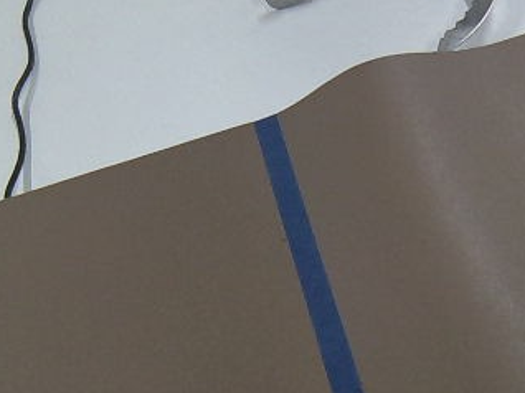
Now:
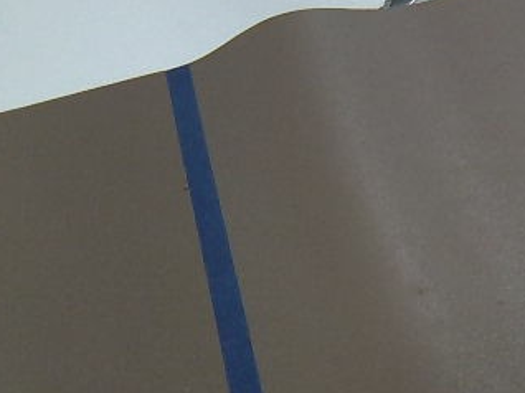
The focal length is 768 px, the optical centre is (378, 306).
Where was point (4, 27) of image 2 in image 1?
[70, 75]
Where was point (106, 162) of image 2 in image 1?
[204, 217]
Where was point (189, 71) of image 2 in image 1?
[277, 122]
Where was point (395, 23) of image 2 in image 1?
[476, 66]
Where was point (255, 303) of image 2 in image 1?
[364, 353]
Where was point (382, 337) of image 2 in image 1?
[494, 384]
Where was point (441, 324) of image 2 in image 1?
out of view
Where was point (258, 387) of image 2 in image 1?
out of view
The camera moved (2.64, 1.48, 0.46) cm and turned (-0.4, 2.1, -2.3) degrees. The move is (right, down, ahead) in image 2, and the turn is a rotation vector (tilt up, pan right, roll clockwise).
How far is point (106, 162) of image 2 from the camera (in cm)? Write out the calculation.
In image 1: (204, 217)
Lens distortion: small
With the camera's turn undone = (204, 217) rotated by (0.4, -2.1, 2.3) degrees = (178, 203)
Shift in x = 178 - 106 = 72 px
Pixels from centre = 178 - 378 = -200 px
Depth = (focal length · move right - pixels from centre · move ahead) / shift = (768 · 2.64 - (-200) · 0.46) / 72 = (2027.52 - (-92)) / 72 = 2119.52 / 72 = 29.4 cm
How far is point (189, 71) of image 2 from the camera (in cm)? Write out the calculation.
In image 1: (277, 122)
Lens distortion: small
With the camera's turn undone = (277, 122) rotated by (0.4, -2.1, 2.3) degrees = (256, 111)
Shift in x = 256 - 189 = 67 px
Pixels from centre = 256 - 378 = -122 px
Depth = (focal length · move right - pixels from centre · move ahead) / shift = (768 · 2.64 - (-122) · 0.46) / 67 = (2027.52 - (-56.12)) / 67 = 2083.64 / 67 = 31.1 cm
